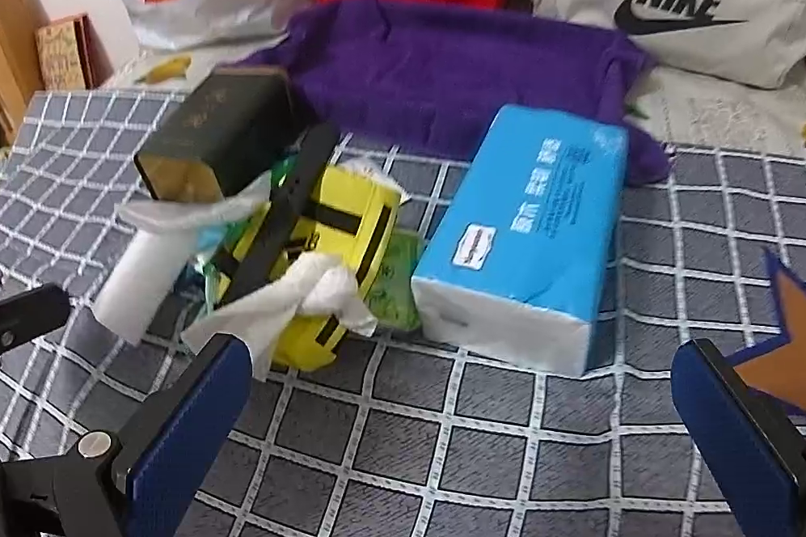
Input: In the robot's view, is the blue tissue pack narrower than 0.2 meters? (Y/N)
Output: Y.
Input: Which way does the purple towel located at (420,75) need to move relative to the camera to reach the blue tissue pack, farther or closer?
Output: Closer.
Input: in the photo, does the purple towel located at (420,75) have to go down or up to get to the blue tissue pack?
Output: Down.
